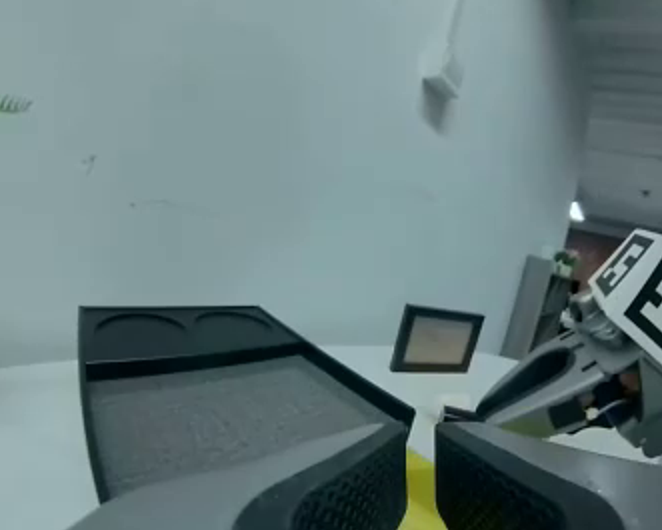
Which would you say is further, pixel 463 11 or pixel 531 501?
pixel 463 11

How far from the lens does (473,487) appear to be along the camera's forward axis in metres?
0.071

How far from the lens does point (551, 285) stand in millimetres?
1343

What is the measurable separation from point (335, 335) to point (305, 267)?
15.7 centimetres

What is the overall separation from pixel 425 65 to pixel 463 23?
0.215 metres

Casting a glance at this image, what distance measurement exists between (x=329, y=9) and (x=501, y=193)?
793mm

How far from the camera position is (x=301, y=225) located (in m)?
0.485

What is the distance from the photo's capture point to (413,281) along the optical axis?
701mm

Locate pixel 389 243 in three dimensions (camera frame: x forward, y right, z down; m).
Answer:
(0.618, 0.118, -0.046)

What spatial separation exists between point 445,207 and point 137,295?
0.656 metres

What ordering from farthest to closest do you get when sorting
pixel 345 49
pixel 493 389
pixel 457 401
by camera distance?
pixel 345 49 > pixel 457 401 > pixel 493 389

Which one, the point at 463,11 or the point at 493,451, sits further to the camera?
the point at 463,11

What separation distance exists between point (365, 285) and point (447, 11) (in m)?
0.654

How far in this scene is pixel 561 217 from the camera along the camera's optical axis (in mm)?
1606

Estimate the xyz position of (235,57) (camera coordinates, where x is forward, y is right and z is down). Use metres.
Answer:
(0.356, -0.134, -0.263)

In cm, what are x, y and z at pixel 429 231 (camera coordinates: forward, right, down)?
(69.8, 23.2, -8.4)

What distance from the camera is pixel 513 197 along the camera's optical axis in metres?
0.987

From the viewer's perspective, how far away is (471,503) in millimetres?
70

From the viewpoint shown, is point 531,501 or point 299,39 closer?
point 531,501

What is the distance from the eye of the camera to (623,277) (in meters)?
0.136

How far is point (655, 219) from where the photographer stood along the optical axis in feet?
9.754

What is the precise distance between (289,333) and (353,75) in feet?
1.377

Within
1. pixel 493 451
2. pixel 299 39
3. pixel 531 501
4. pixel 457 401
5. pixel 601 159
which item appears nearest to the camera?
pixel 531 501
